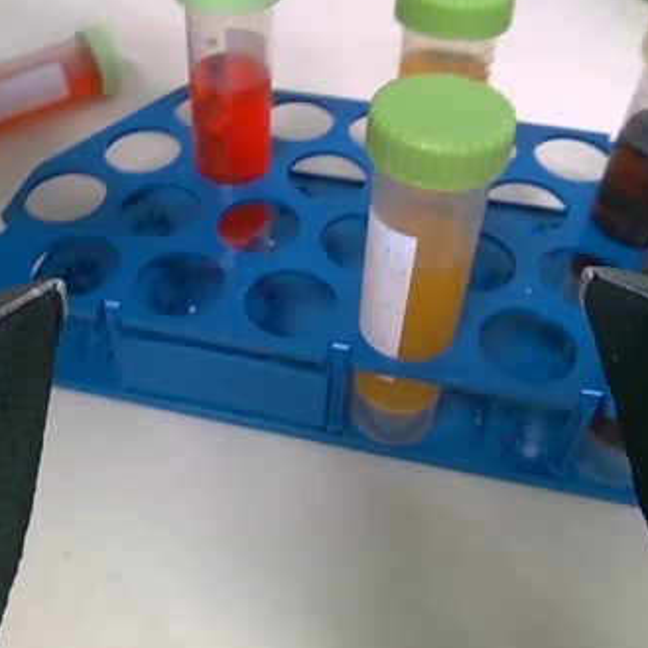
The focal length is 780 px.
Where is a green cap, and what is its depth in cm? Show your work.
Pixel: (442, 129)
Opposite edges: (370, 125), (513, 139)
Apparent span = sqrt((513 - 370)**2 + (139 - 125)**2) = 144 px
Real span ~ 3.1 cm
Distance = focal length * real span / apparent span = 780 * 3.1 / 144 = 16.8 cm
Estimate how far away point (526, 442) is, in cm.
23.3
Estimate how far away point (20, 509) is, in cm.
8.2
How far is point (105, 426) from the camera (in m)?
0.251
